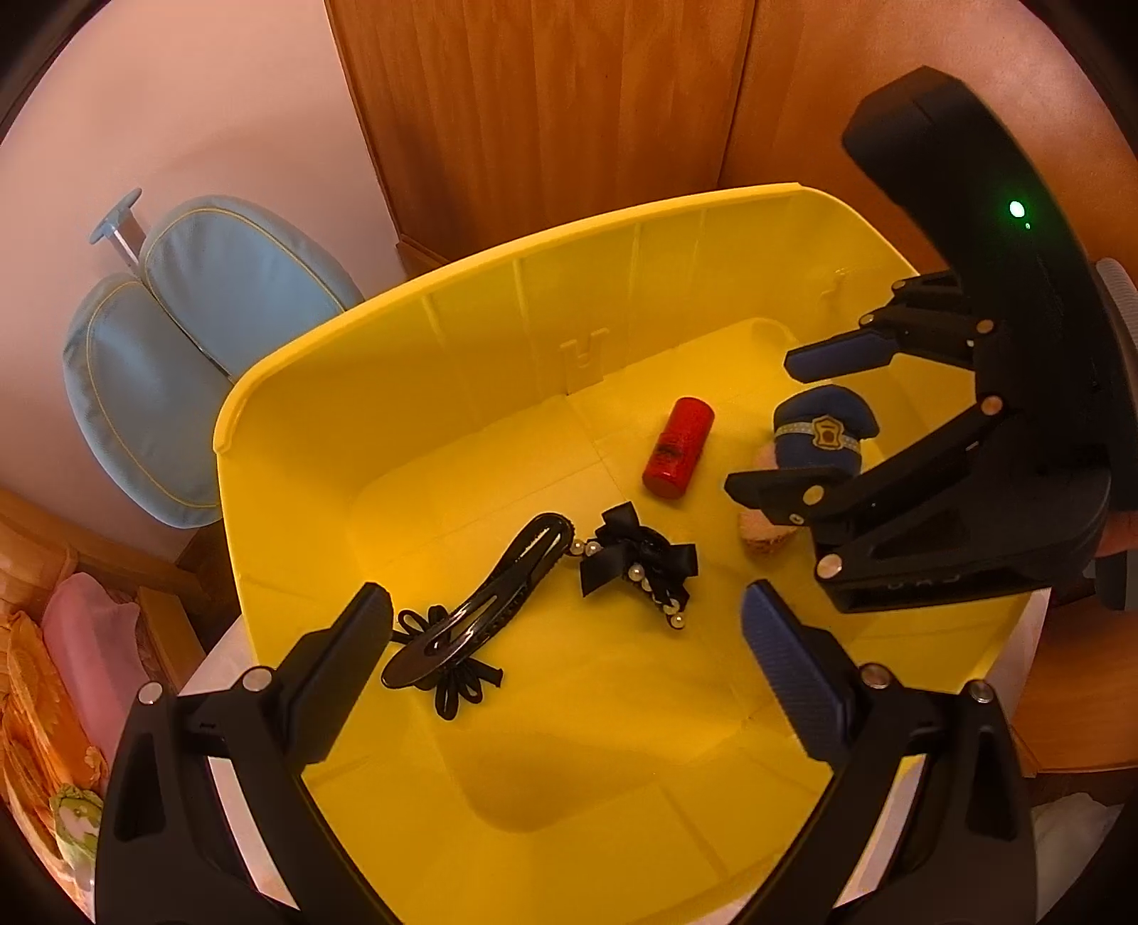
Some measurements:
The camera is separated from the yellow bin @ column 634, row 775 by 0.178 m.
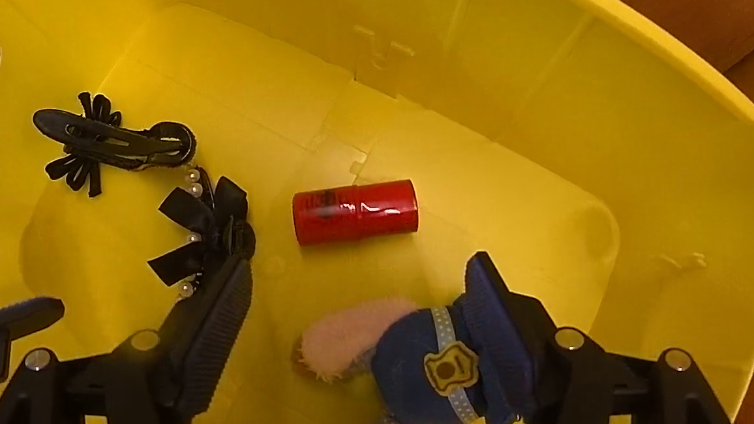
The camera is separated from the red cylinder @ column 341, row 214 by 0.170 m.
